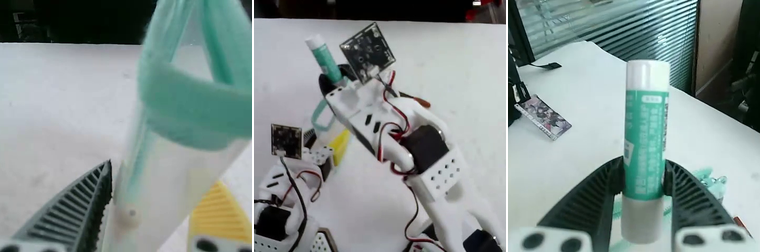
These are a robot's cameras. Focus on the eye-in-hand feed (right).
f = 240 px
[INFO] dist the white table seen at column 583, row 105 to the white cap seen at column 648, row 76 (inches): 17.1
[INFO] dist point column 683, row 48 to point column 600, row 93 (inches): 31.1
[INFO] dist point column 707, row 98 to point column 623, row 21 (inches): 32.0
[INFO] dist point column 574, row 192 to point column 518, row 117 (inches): 17.8
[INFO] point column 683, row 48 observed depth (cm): 120.3
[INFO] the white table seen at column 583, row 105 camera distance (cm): 53.4
